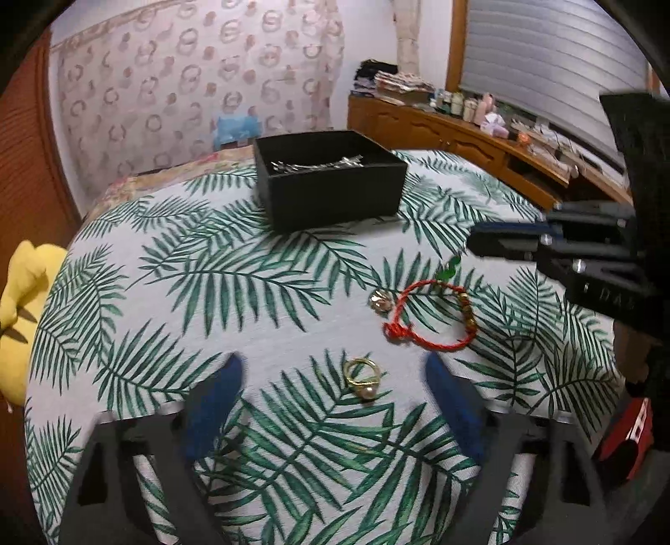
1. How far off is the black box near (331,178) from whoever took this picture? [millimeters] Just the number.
195
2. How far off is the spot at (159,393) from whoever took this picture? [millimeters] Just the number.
118
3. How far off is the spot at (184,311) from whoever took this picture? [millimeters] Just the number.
160
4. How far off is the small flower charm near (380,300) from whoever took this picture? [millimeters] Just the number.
171
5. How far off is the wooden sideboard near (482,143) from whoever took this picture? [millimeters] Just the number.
1022
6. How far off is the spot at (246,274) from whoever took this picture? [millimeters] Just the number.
187
